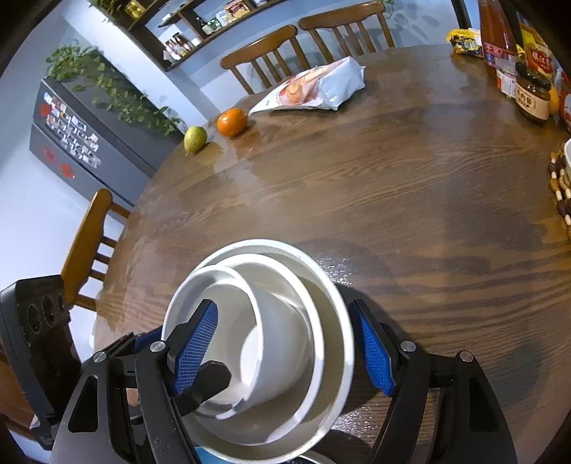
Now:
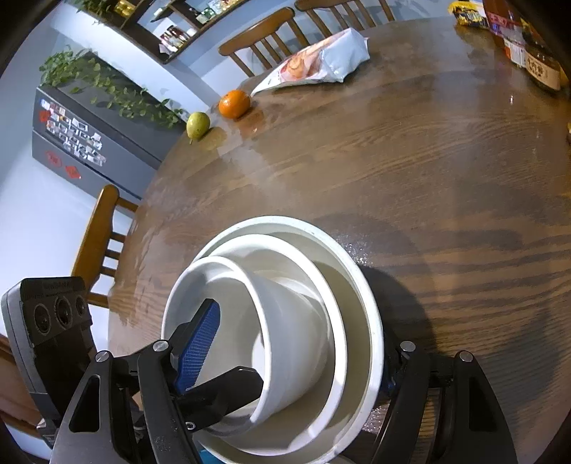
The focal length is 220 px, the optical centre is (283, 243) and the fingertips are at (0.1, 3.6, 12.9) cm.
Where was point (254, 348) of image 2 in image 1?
[243, 348]
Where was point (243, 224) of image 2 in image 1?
[240, 244]
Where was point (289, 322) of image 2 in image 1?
[279, 327]
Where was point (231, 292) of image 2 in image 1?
[228, 296]
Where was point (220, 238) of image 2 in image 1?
[219, 253]
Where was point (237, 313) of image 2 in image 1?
[231, 315]
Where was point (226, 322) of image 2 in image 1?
[223, 321]
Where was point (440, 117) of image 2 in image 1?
[424, 151]
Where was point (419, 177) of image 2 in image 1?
[398, 208]
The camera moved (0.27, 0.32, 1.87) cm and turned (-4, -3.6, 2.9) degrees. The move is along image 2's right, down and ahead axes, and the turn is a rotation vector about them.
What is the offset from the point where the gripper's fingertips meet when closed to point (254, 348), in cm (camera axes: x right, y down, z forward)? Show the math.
In image 1: (243, 348)
Lens distortion: too large to triangulate
Estimated depth ≈ 14.5 cm
Right of the camera ≈ -2.1 cm
Down from the camera ≈ 7.5 cm
Offset = (right, down, depth) - fingertips = (-2.1, 7.5, 14.5) - (0.1, 3.6, 12.9) = (-2.2, 3.9, 1.6) cm
Would closing now pinch that exact spot? no
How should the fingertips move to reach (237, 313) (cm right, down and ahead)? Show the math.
In image 1: (231, 315)
Lens distortion: too large to triangulate
Estimated depth ≈ 14.4 cm
Right of the camera ≈ -3.2 cm
Down from the camera ≈ 4.8 cm
Offset = (right, down, depth) - fingertips = (-3.2, 4.8, 14.4) - (0.1, 3.6, 12.9) = (-3.3, 1.2, 1.5) cm
Would closing now pinch that exact spot? maybe
